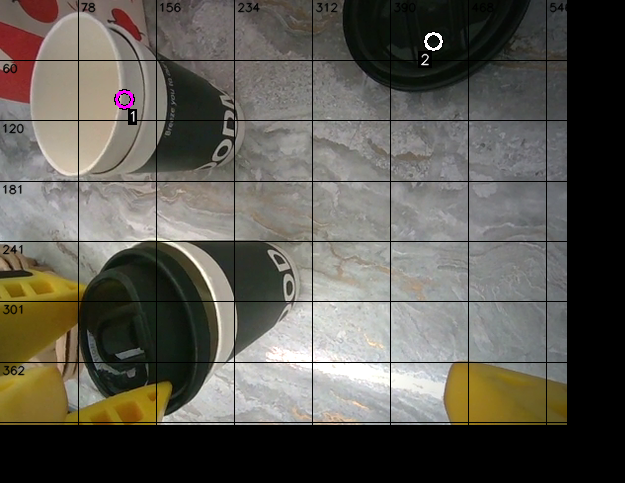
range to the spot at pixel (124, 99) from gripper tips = 15.8 centimeters
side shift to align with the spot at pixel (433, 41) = 9.9 centimeters right
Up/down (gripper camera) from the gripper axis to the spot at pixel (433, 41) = up
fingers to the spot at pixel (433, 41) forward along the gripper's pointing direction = 16.5 centimeters
